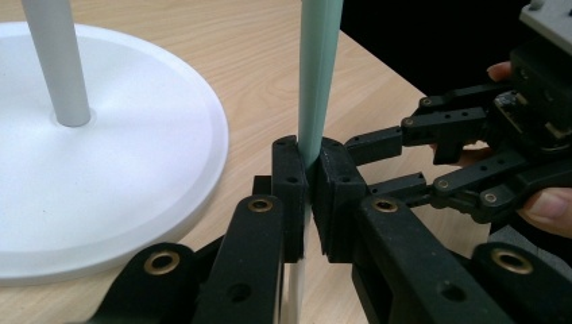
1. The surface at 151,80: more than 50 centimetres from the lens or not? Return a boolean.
False
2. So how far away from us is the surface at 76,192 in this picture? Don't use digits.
Seventeen centimetres
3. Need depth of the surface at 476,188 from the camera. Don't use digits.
Sixteen centimetres
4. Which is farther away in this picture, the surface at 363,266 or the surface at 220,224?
The surface at 220,224
